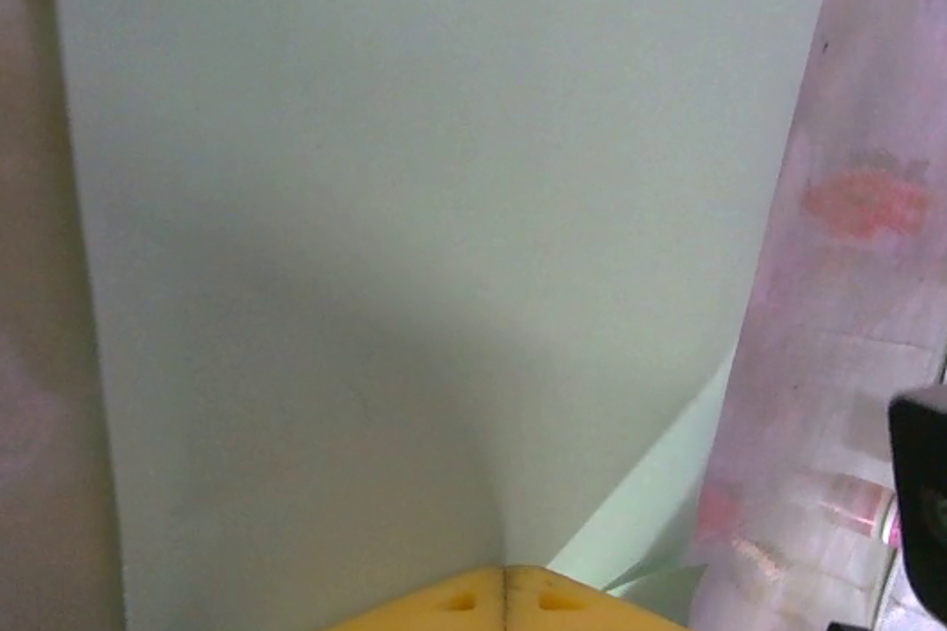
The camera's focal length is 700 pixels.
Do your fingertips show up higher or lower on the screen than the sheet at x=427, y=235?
lower
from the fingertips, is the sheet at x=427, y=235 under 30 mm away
no
